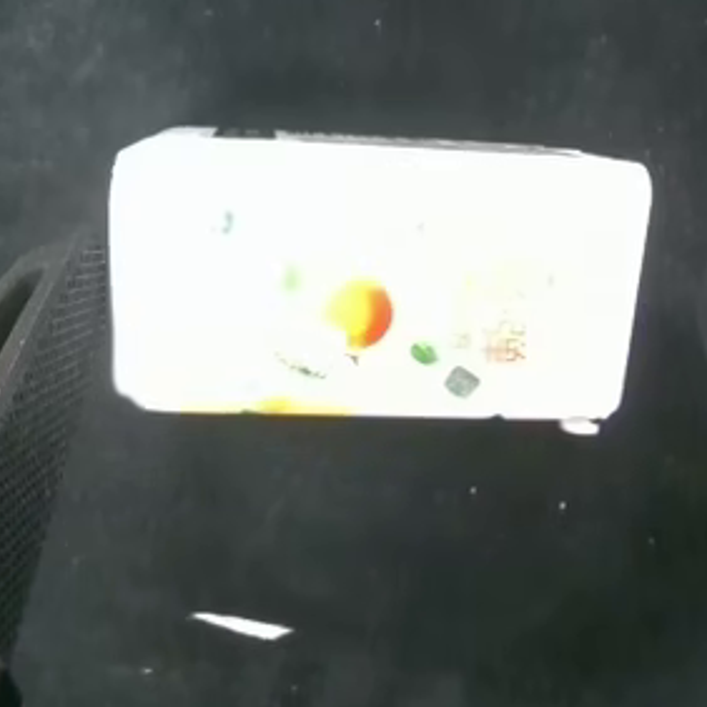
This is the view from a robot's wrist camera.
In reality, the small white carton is 0.042 meters wide.
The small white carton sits 0.119 meters from the camera.
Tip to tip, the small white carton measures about 0.079 meters.
